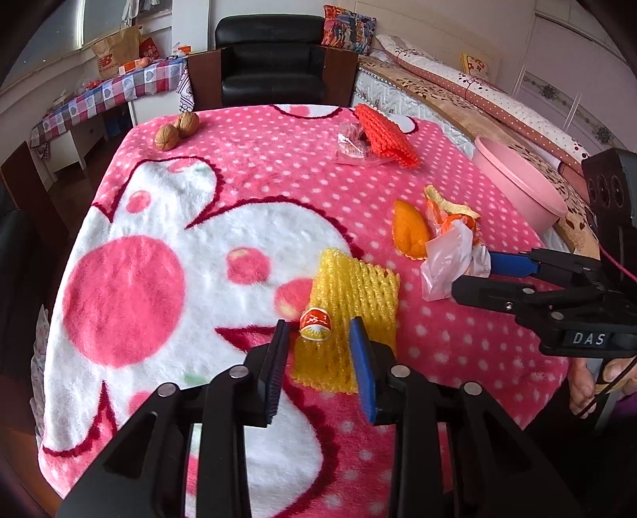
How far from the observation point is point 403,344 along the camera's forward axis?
0.440ft

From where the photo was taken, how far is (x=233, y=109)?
0.29 meters

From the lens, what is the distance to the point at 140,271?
0.14 m

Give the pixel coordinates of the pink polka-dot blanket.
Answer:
[247,167]

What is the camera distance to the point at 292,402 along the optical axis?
0.353 feet

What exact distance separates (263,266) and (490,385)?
17.3 centimetres

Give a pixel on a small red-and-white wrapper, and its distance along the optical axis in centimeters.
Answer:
[315,324], 11.8 centimeters

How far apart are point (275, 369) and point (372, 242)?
0.412 feet

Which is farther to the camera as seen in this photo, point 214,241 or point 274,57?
point 274,57

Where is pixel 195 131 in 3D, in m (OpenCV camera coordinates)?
(-0.163, -0.171, 0.258)

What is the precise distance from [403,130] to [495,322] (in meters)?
0.31

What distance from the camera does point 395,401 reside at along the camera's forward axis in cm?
6.8

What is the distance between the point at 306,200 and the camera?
20.2 centimetres

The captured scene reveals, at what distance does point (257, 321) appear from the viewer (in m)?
0.13

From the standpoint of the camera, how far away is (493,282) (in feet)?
0.38

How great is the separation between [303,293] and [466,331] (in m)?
0.12

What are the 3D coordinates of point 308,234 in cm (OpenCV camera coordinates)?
(-0.8, -2.1, 17.9)

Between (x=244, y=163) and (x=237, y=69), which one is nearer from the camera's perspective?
(x=244, y=163)

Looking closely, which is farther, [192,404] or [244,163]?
[244,163]

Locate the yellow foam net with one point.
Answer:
(354, 294)
